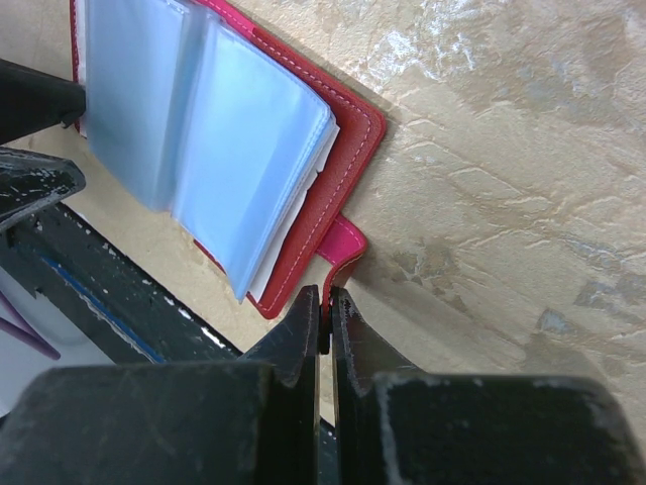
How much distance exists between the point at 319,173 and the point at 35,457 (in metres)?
0.121

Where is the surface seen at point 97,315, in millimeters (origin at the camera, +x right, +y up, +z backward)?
(-173, -50, -291)

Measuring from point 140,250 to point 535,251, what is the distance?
0.213 m

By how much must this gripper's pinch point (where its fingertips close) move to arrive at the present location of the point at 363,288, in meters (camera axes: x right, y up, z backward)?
(0.015, 0.002, -0.011)

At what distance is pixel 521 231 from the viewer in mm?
120

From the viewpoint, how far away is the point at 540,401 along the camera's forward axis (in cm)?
3.2

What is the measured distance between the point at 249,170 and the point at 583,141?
0.108m

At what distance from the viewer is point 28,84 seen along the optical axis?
17.7 centimetres

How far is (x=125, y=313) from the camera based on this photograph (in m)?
0.274

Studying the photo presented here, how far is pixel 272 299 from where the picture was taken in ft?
0.587

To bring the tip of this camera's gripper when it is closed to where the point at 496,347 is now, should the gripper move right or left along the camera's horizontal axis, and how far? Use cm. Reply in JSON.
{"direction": "right", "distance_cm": 6.0}

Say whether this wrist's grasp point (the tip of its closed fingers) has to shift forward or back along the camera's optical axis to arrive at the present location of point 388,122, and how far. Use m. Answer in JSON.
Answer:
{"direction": "back", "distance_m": 0.021}

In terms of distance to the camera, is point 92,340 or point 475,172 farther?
point 92,340

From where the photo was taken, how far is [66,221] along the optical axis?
270 mm

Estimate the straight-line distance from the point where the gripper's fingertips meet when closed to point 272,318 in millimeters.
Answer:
47

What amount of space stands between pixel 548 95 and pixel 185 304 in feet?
0.688

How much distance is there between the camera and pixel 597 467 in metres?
0.029

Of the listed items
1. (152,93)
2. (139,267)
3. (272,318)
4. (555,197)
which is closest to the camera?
(555,197)

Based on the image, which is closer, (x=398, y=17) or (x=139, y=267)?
(x=398, y=17)

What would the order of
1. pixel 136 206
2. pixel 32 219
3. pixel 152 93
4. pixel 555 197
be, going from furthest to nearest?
pixel 32 219 > pixel 136 206 > pixel 152 93 > pixel 555 197

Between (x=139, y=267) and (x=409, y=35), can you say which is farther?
(x=139, y=267)

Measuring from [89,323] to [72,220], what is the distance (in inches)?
3.53

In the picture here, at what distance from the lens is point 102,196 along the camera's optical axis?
238 millimetres

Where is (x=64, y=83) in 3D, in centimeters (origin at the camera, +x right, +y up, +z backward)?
(-12.6, 7.8, -18.6)

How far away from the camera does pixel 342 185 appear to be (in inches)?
5.52

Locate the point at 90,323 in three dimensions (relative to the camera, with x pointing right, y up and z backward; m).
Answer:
(-0.187, -0.058, -0.306)

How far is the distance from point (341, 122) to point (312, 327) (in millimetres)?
69
